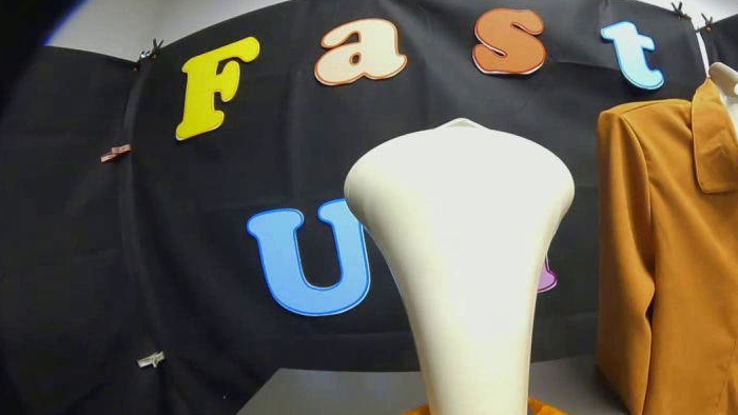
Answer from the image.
**What depth would a depth sensor at the camera report for the white garment steamer at (464, 282)? Report lengths in mm. Use a full sentence.**
The white garment steamer at (464, 282) lies at roughly 99 millimeters from the camera.

**Is the distance from the camera to the rust-brown button-up shirt at (713, 282) smaller than the distance from the camera to the surface at (502, 36)? True or false?**
true

**please estimate depth for the surface at (507, 130)
Report lengths in mm. Use a full sentence.**
The z-distance from the camera to the surface at (507, 130) is 739 millimeters.

**Range to the surface at (221, 72)? Report lengths in mm. Use a full sentence.**
The estimated depth of the surface at (221, 72) from the camera is 838 millimeters.

**Looking at this photo, is the surface at (407, 391) or the surface at (576, 305) farther from where the picture was taken? Use a full sentence.**
Between the surface at (407, 391) and the surface at (576, 305), the greater distance from the camera belongs to the surface at (576, 305).

